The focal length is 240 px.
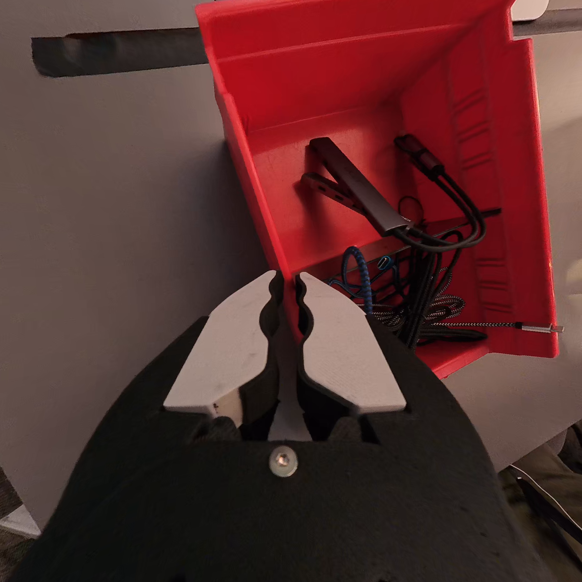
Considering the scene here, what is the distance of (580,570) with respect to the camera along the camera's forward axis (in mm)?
304

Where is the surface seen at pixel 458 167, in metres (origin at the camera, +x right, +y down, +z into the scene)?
(0.154, -0.113, 0.225)

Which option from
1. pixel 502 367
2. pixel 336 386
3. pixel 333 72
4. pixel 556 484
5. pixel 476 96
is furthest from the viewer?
pixel 556 484

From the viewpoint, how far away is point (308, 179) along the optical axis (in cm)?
21.6

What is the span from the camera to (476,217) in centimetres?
20.5

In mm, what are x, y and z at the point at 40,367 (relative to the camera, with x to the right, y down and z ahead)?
(-199, 60, 194)

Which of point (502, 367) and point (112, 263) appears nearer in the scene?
point (112, 263)

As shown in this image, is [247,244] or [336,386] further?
[247,244]

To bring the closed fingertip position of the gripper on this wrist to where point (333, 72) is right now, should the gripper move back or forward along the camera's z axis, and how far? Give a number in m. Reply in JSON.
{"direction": "forward", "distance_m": 0.030}

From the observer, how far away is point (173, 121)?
199mm

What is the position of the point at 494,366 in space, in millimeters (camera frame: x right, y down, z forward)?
(286, 107, 343)

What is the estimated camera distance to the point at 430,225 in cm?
26.6

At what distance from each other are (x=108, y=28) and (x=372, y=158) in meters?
0.236

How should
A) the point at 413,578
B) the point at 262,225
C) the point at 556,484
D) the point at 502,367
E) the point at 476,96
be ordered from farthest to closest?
the point at 556,484, the point at 502,367, the point at 476,96, the point at 262,225, the point at 413,578

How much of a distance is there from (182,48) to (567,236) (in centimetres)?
52.5

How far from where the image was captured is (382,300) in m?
0.260

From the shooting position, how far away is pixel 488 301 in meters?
0.241

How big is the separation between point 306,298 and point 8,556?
1.544 metres

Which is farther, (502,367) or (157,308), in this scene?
(502,367)

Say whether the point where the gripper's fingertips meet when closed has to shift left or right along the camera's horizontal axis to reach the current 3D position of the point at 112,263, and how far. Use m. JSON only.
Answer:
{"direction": "left", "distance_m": 0.146}

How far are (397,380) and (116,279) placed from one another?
0.726ft

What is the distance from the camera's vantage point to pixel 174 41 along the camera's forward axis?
7.61 inches

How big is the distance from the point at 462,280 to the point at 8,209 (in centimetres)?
39.8

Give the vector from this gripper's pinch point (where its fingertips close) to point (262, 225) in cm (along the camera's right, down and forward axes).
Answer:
(-1.7, -3.1, 0.8)

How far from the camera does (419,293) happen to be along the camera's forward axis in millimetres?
223

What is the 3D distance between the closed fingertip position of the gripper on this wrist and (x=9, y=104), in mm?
232

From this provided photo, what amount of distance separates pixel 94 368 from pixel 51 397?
37mm
